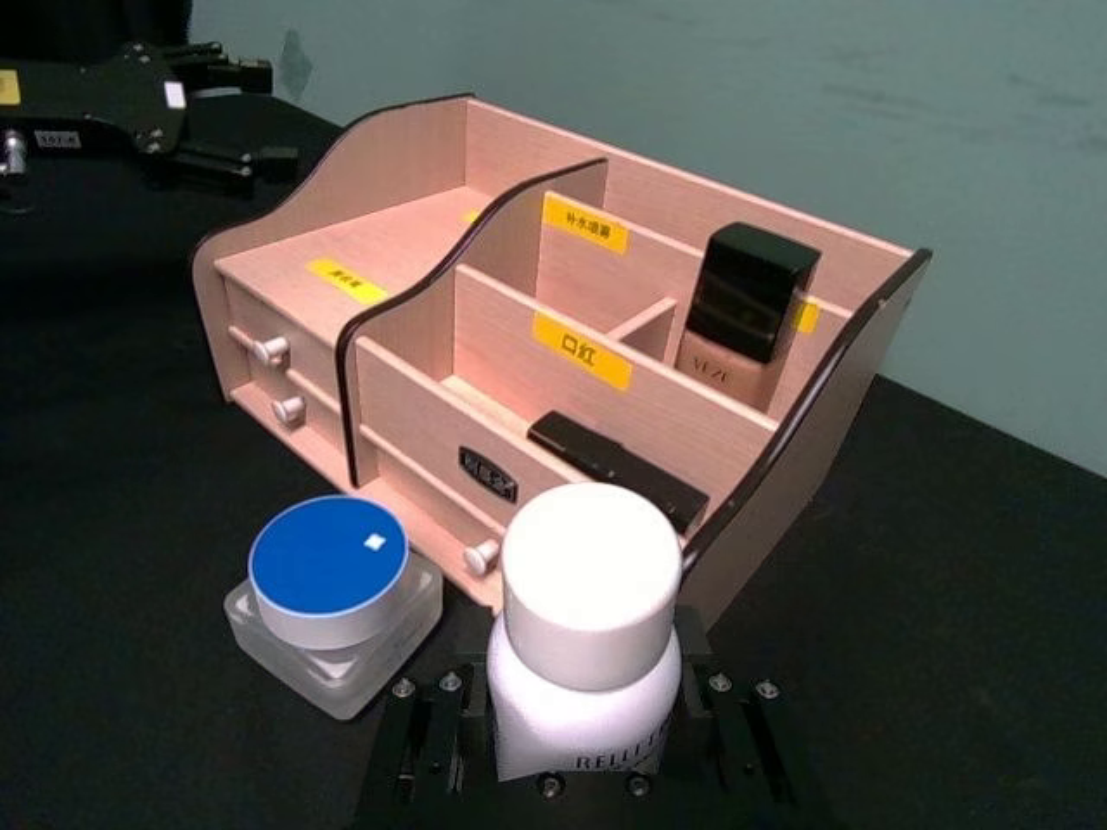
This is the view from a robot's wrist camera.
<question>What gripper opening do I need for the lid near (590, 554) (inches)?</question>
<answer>approximately 1.2 in</answer>
